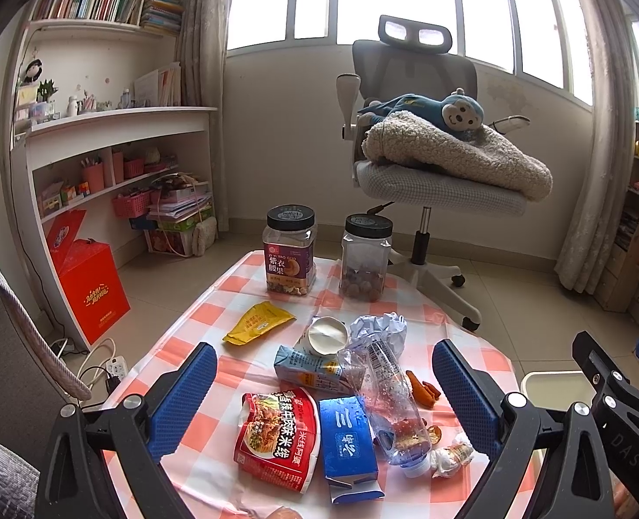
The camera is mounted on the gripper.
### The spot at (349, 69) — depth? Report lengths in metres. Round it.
Around 1.07 m.

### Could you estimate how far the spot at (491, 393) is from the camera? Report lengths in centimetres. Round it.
Its depth is about 7 cm.

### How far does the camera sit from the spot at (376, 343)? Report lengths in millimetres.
Roughly 263 mm.

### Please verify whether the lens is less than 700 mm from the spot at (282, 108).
nope

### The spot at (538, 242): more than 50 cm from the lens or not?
yep

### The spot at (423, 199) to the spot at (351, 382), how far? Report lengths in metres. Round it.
About 0.42 m apart.

